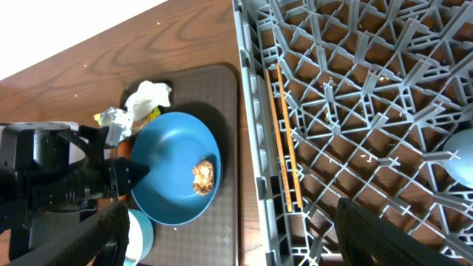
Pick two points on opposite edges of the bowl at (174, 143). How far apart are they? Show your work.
True span: about 20.6 cm
Edge pixels: (175, 112), (177, 224)
Apparent span = sqrt((177 - 175)^2 + (224 - 112)^2) = 112 px
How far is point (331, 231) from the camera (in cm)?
8.7
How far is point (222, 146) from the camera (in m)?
0.454
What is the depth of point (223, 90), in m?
0.470
